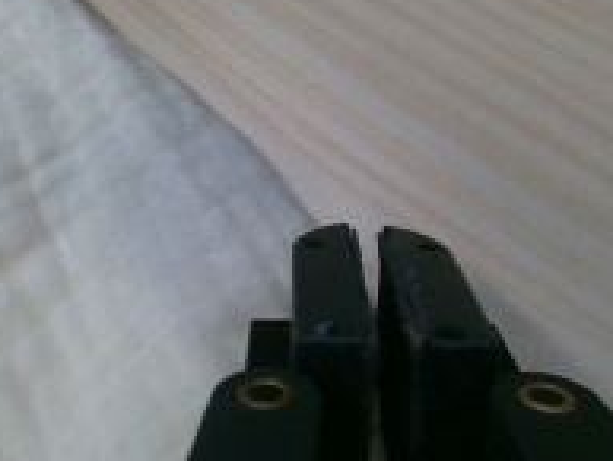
Which has more distance from the camera: the point at [427, 201] or the point at [271, 395]?
=> the point at [427, 201]
Which has more distance from the camera: the point at [119, 395] or the point at [77, 36]?
=> the point at [77, 36]
How far away does the point at [277, 122] sit from the point where this was shot in centimetres?
=> 13.8 cm
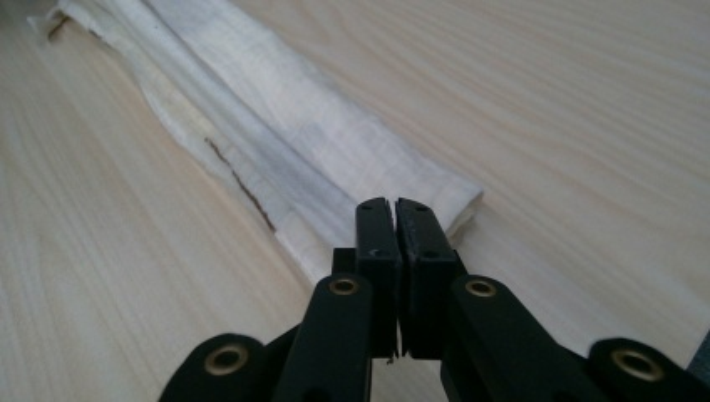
How far away does the point at [46, 171] sit from the point where this was shot in centimetres?
=> 17.3 cm
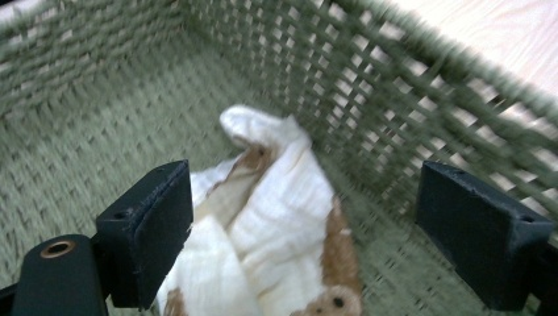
How far away does the point at [95, 215] sit from the point where this was shot in centimetres?
=> 19.4 cm
